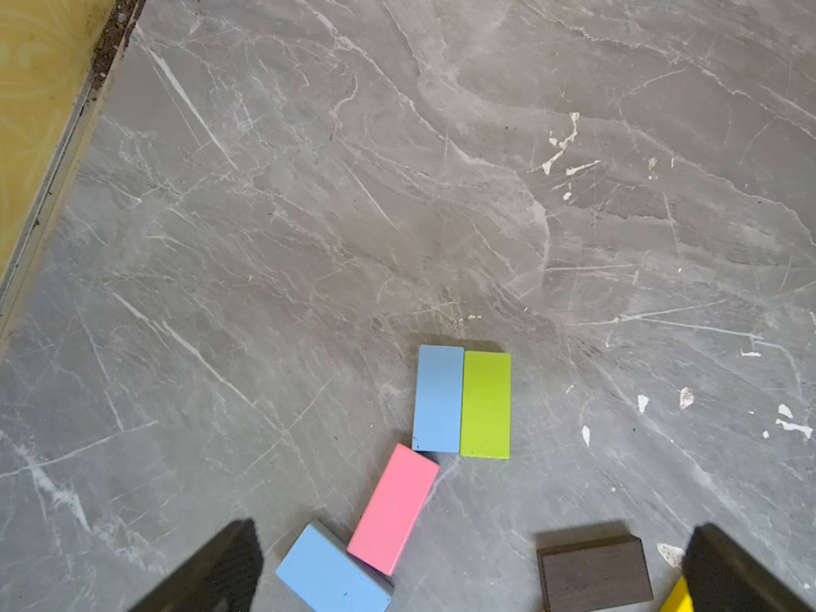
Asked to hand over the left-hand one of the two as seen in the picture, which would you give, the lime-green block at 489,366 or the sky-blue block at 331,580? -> The sky-blue block
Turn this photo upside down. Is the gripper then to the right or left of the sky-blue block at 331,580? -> Left
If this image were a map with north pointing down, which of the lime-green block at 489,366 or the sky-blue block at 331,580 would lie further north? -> The sky-blue block
